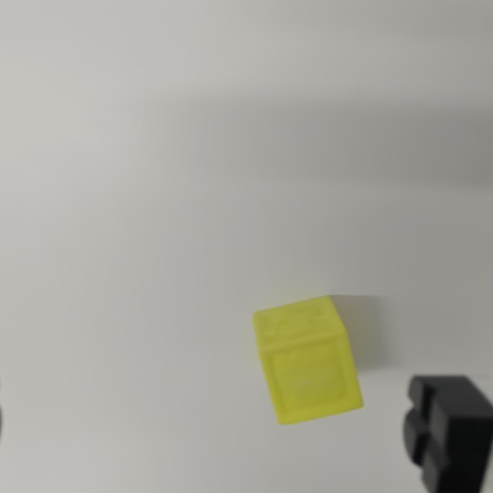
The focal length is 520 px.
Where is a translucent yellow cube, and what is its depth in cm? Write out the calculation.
Pixel: (309, 370)
Edges: (294, 303), (320, 416)
Size in pixels = √((320 − 294)² + (416 − 303)²) = 116 px
True size ≈ 7.4 cm
Depth = focal length × true size ÷ size in pixels = 520 × 7.4 ÷ 116 = 33.2 cm
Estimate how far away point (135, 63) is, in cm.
31.8
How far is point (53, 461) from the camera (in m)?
0.40
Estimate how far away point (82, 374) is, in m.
0.38
